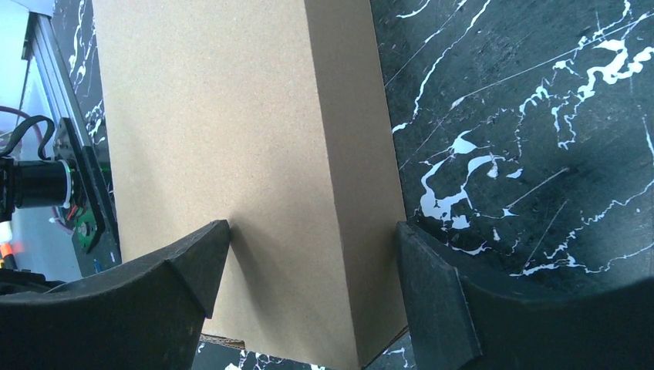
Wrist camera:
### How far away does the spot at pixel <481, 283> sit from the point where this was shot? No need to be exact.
About 3in

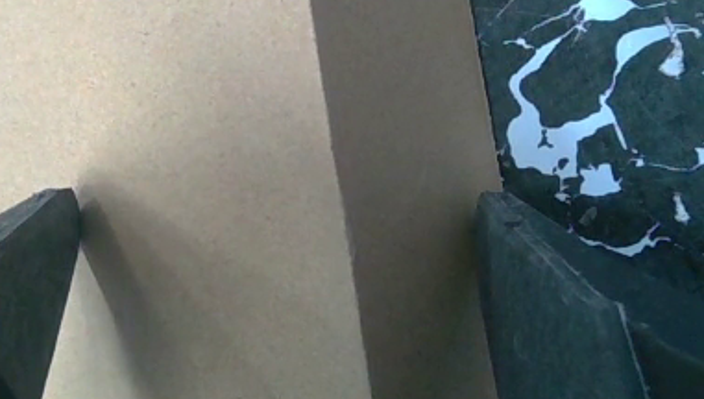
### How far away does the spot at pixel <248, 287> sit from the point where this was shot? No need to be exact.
About 5in

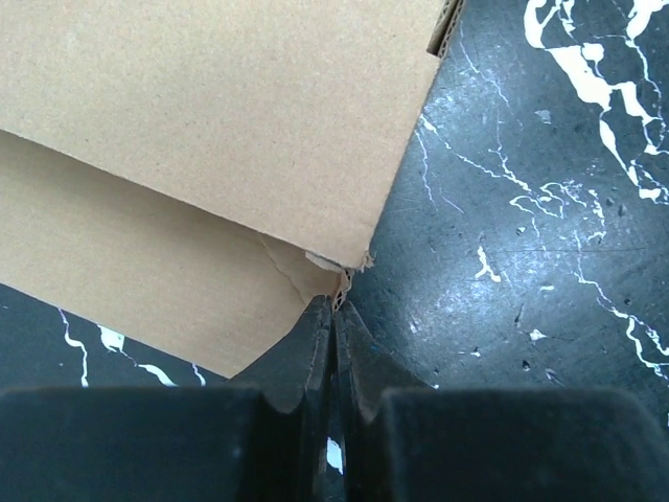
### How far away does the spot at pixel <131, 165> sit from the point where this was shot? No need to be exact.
About 5in

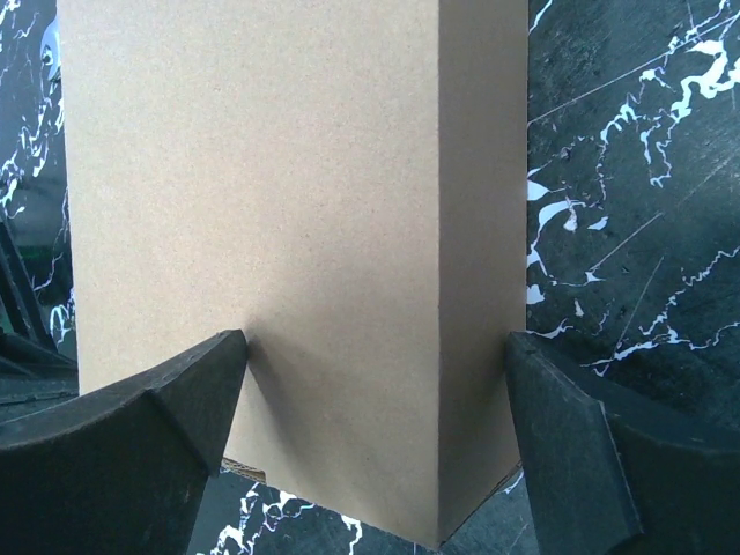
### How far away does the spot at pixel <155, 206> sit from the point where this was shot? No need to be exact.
About 7in

